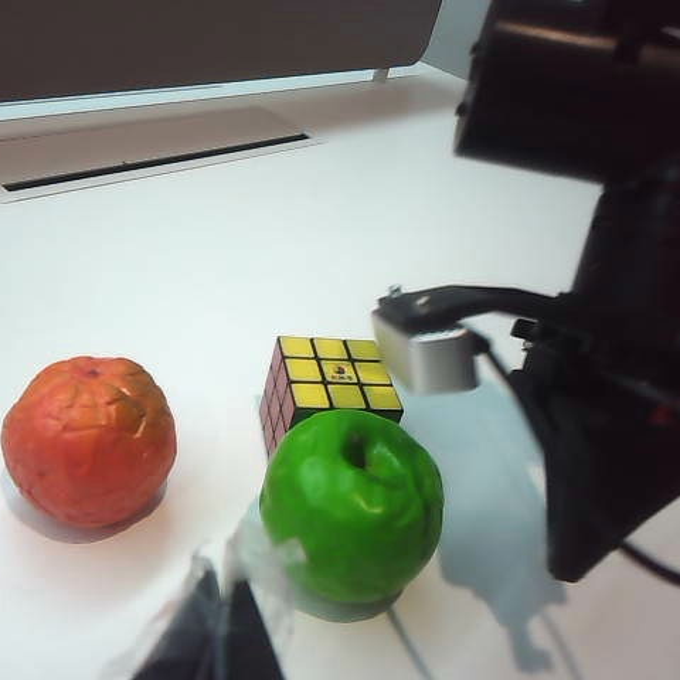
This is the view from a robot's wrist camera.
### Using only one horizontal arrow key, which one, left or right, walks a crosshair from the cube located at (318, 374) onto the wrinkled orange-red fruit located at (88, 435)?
Left

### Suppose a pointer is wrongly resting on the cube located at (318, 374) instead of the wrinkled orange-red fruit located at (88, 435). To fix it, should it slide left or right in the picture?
Left

